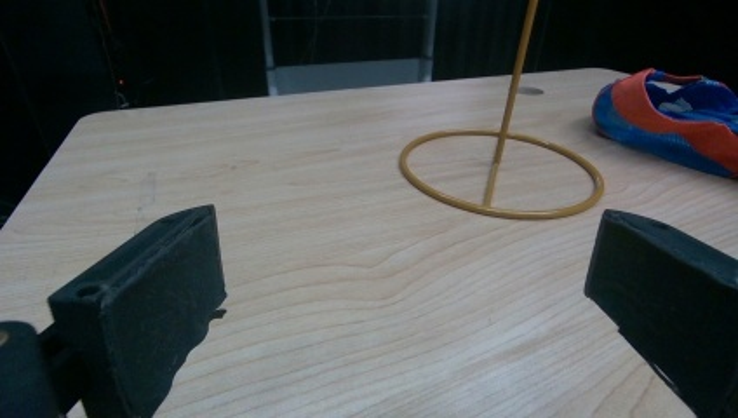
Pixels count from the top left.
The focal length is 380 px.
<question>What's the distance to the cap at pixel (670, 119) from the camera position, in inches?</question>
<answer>12.7 in</answer>
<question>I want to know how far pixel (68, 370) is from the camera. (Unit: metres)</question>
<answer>0.054 m</answer>
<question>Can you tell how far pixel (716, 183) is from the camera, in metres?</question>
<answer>0.300 m</answer>
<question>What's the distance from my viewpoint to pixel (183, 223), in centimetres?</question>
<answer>7.9 cm</answer>
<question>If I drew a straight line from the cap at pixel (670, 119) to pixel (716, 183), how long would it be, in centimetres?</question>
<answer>6.4 cm</answer>
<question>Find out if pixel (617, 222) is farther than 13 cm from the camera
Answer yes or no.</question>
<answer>no</answer>
